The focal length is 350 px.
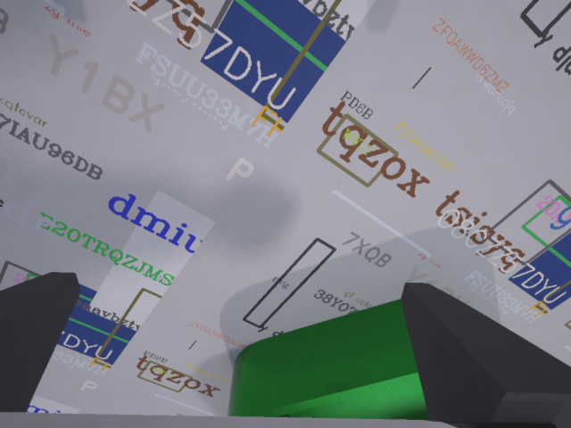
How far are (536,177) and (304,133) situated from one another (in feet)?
0.390

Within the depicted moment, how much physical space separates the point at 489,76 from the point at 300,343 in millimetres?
173

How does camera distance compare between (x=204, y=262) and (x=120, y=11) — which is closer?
(x=120, y=11)

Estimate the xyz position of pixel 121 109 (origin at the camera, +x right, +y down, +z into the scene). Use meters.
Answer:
(-0.072, -0.046, 0.155)

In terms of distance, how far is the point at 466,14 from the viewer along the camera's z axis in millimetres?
139

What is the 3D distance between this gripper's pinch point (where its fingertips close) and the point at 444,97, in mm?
120

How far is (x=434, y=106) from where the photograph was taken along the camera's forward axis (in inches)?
6.17

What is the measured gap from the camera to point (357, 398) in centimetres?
26.2

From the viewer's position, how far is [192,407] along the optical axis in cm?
27.0

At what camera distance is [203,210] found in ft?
0.597

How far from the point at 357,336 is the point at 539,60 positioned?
0.161 m

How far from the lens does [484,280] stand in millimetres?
209

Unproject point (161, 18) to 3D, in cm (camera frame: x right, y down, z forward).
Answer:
(-4.9, -7.7, 13.8)

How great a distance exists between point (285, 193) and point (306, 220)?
2.0cm

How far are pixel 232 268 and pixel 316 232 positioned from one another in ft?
0.174

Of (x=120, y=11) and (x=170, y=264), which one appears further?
(x=170, y=264)

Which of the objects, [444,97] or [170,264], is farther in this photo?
[170,264]

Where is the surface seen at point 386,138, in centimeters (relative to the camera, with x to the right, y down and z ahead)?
(4.7, -3.5, 16.4)

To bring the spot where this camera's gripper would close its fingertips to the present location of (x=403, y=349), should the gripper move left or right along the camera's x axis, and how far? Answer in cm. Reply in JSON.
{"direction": "right", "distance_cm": 7.7}

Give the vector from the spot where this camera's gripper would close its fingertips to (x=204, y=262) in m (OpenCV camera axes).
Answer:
(-0.032, 0.004, 0.084)

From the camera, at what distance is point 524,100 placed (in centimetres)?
15.6

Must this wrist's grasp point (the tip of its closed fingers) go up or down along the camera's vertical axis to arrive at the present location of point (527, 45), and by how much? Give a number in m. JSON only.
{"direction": "up", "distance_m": 0.093}

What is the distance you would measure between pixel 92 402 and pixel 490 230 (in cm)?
29.8

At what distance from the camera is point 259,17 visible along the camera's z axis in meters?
0.138

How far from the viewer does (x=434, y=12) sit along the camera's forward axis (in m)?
0.138
